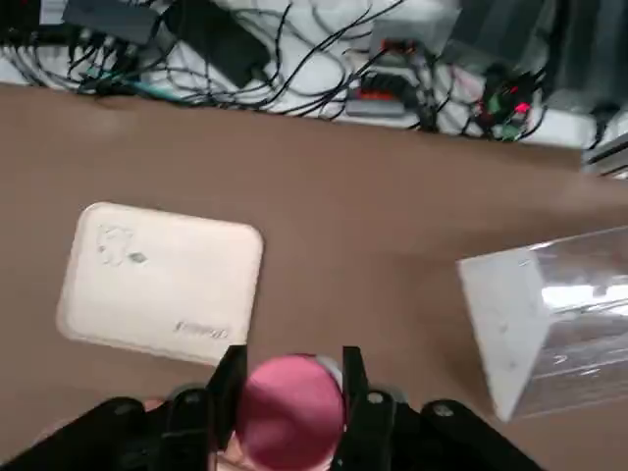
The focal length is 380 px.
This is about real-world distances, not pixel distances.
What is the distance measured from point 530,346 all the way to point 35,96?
85.8cm

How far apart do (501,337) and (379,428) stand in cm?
46.4

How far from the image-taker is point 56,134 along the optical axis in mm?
656

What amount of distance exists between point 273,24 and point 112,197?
410 mm

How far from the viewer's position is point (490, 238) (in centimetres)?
59.6

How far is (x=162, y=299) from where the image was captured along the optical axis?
2.000 ft

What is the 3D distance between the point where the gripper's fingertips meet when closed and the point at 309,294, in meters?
0.45

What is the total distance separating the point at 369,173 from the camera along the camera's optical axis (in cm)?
61.9

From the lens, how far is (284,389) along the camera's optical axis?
0.13m

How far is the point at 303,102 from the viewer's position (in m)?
0.65

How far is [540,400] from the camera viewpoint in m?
0.55

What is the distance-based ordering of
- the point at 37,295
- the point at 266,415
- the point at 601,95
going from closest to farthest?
the point at 266,415
the point at 601,95
the point at 37,295

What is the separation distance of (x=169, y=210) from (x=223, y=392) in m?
0.56

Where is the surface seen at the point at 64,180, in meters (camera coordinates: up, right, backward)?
(0.104, -0.429, -0.645)

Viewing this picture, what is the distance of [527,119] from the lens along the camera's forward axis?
605 mm

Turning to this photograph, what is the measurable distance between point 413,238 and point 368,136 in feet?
0.60

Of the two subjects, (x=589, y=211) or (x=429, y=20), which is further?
(x=429, y=20)

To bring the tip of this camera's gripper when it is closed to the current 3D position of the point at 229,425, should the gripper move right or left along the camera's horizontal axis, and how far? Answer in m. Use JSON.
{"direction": "left", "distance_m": 0.020}

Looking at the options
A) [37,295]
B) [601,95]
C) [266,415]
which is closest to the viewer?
[266,415]

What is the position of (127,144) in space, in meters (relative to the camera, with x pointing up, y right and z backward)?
(0.165, -0.322, -0.647)

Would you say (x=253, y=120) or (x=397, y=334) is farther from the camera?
(x=253, y=120)

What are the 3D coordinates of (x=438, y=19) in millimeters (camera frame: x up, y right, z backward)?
(383, 211, -650)

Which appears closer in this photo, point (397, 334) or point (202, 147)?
point (397, 334)

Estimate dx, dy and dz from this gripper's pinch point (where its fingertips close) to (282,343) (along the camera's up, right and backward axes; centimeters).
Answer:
(-11.0, -4.4, -43.6)

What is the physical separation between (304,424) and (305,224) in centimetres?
49.6

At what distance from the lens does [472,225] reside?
600mm

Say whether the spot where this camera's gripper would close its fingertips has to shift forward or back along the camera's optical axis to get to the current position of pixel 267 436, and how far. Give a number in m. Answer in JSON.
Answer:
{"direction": "back", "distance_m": 0.030}
